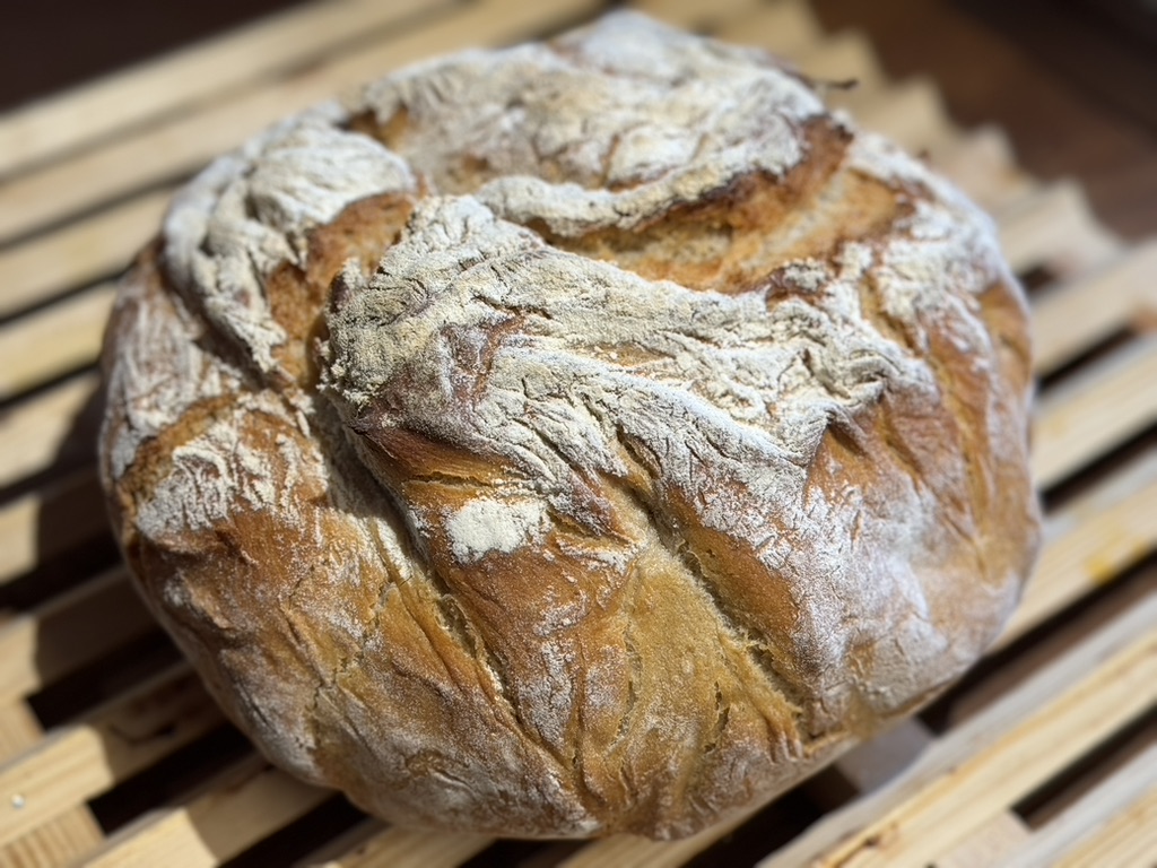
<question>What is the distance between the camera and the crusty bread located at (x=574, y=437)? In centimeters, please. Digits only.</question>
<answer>44.1</answer>
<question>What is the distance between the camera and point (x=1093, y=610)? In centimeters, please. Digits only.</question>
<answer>59.0</answer>
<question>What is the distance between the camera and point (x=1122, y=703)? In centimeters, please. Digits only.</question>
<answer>53.7</answer>
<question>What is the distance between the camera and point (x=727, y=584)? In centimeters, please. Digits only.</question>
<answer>45.0</answer>
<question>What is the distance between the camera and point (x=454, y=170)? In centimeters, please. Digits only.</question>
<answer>50.0</answer>
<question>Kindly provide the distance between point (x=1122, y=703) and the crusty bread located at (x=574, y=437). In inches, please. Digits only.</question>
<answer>8.4</answer>
